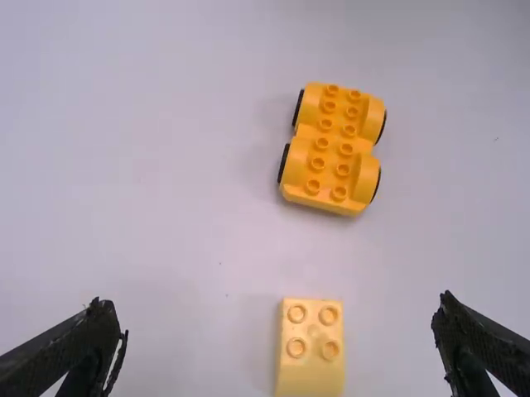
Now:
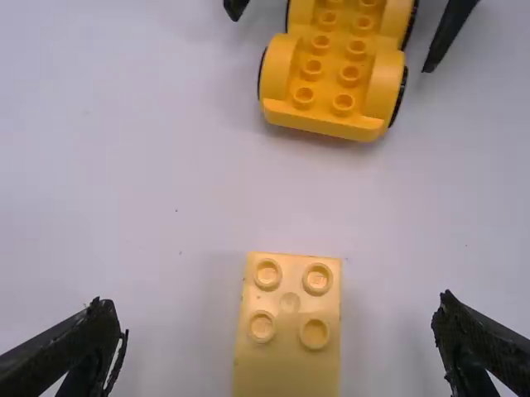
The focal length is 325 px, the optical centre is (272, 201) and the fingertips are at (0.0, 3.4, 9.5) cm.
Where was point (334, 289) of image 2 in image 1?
[340, 322]
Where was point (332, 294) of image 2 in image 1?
[339, 325]
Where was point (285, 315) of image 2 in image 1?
[311, 339]
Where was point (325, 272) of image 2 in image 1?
[333, 310]
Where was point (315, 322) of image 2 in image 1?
[330, 344]
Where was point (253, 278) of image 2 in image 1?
[288, 316]
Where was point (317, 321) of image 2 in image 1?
[332, 342]
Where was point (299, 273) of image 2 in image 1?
[317, 311]
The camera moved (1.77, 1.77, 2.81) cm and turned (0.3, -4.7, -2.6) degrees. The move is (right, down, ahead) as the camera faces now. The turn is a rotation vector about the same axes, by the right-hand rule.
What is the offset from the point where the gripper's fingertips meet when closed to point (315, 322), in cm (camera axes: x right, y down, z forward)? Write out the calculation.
Match in image 1: (330, 344)
Lens distortion: small
With the camera's turn undone = (330, 344) rotated by (-0.3, 4.7, 2.6) degrees = (351, 352)
Disparity in x = 351 - 315 = 36 px
Pixels from centre = 351 - 272 = 79 px
Depth = (focal length * move right - pixels from centre * move ahead) / disparity = (325 * 1.77 - 79 * 2.81) / 36 = (575.25 - 221.99) / 36 = 353.26 / 36 = 9.8 cm
Right of the camera = (x - centre x) * depth / focal length = (315 - 272) * 9.8 / 325 = 1.3 cm
Down from the camera = (y - centre y) * depth / focal length = (322 - 201) * 9.8 / 325 = 3.6 cm
Offset = (right, down, depth) - fingertips = (1.3, 3.6, 9.8) - (0.0, 3.4, 9.5) = (1.3, 0.2, 0.3) cm
If I closed now, would that point be between the fingertips? yes
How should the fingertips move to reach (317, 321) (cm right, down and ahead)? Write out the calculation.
Match in image 1: (332, 342)
Lens distortion: small
With the camera's turn undone = (332, 342) rotated by (-0.3, 4.7, 2.6) degrees = (354, 350)
Disparity in x = 354 - 317 = 37 px
Pixels from centre = 354 - 272 = 82 px
Depth = (focal length * move right - pixels from centre * move ahead) / disparity = (325 * 1.77 - 82 * 2.81) / 37 = (575.25 - 230.42) / 37 = 344.83 / 37 = 9.3 cm
Right of the camera = (x - centre x) * depth / focal length = (317 - 272) * 9.3 / 325 = 1.3 cm
Down from the camera = (y - centre y) * depth / focal length = (321 - 201) * 9.3 / 325 = 3.4 cm
Offset = (right, down, depth) - fingertips = (1.3, 3.4, 9.3) - (0.0, 3.4, 9.5) = (1.3, 0.0, -0.2) cm
If I closed now, would that point be between the fingertips? yes
